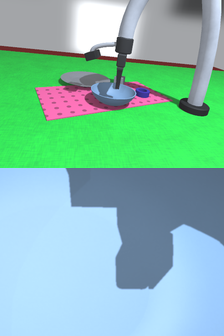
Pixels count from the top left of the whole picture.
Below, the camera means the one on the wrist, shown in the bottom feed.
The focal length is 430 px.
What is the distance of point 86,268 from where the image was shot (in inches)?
5.23

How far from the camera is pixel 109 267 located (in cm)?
13.2

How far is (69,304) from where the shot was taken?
139 millimetres

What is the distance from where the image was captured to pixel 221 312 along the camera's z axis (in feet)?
0.416

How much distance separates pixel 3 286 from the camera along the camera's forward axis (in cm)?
13.8

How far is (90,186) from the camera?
120mm

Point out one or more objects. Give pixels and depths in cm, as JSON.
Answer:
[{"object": "bowl", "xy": [77, 248], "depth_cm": 13.0}]

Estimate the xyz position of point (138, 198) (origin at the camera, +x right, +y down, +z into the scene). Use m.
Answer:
(0.007, -0.015, 0.119)

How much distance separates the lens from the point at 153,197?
0.382ft

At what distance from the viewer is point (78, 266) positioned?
0.435 feet
